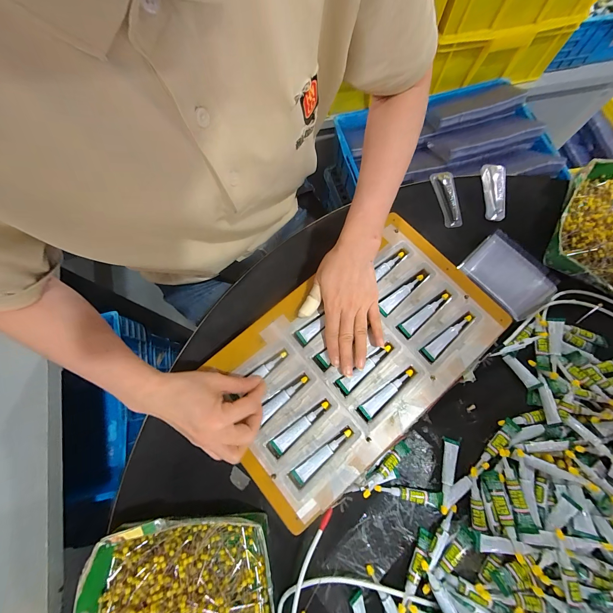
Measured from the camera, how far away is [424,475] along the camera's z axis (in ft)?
1.173

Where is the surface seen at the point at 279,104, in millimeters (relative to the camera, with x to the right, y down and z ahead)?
(-21, -155, 210)

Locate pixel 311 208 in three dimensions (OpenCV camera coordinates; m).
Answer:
(0.010, -0.189, 0.527)

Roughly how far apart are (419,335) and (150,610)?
1.453 ft

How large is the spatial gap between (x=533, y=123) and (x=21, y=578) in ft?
4.250

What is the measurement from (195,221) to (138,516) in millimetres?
375

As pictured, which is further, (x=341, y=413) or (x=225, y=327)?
(x=225, y=327)

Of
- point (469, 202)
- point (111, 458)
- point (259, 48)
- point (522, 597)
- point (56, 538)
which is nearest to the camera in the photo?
point (259, 48)

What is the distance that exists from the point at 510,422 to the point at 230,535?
390 mm

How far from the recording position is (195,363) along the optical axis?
39.7cm

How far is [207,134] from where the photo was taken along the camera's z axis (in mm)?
196

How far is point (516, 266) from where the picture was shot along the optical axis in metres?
0.425

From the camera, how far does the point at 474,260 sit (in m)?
0.417

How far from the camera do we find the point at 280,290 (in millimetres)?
428

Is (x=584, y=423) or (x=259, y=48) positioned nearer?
(x=259, y=48)

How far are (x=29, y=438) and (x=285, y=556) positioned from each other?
37.4cm

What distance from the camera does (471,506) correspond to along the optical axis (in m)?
0.342

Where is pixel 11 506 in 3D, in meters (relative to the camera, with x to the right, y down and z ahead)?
(-0.379, 0.257, 0.352)

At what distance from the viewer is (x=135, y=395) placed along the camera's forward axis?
0.927 feet

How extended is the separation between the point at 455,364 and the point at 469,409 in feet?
0.257

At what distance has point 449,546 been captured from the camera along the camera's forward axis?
331 millimetres

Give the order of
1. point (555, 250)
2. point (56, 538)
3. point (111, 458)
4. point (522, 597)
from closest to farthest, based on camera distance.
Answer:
point (522, 597)
point (56, 538)
point (555, 250)
point (111, 458)

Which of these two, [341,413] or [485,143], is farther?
[485,143]
